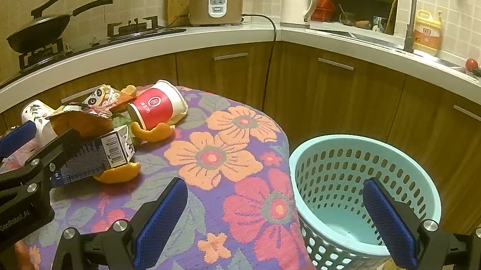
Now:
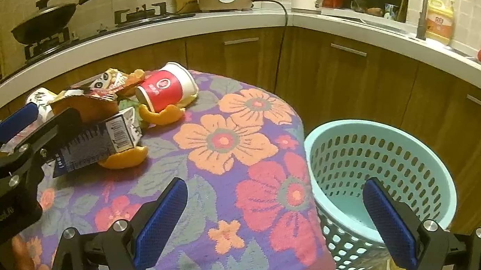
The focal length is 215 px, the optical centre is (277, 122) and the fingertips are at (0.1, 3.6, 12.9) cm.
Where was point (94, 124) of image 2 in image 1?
[91, 139]
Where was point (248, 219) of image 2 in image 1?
[234, 232]
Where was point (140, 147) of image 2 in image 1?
[133, 163]
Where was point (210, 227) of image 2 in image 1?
[199, 239]
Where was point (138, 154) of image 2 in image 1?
[131, 170]
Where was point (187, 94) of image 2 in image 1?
[177, 112]
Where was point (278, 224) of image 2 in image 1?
[262, 236]
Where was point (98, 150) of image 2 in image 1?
[93, 165]
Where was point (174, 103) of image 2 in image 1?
[164, 121]
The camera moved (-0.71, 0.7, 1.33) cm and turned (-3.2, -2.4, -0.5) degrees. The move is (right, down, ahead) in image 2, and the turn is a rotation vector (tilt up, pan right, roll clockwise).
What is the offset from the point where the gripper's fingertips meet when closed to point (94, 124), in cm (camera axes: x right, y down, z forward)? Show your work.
In image 1: (91, 139)
Lens distortion: too large to triangulate
Depth by eye ≈ 15.6 cm
Right of the camera ≈ -18.3 cm
Down from the camera ≈ 0.2 cm
From the fingertips = (right, down, depth) - fingertips = (-18.3, 0.2, 15.6) - (0.1, 3.6, 12.9) = (-18.4, -3.4, 2.7) cm
Between the fingers? no
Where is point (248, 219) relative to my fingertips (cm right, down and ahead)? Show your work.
In image 1: (234, 232)
Lens distortion: too large to triangulate
Depth by eye ≈ 15.9 cm
Right of the camera ≈ -2.4 cm
Down from the camera ≈ 7.9 cm
From the fingertips = (right, down, depth) - fingertips = (-2.4, 7.9, 15.9) - (0.1, 3.6, 12.9) = (-2.5, 4.3, 3.0) cm
Between the fingers? no
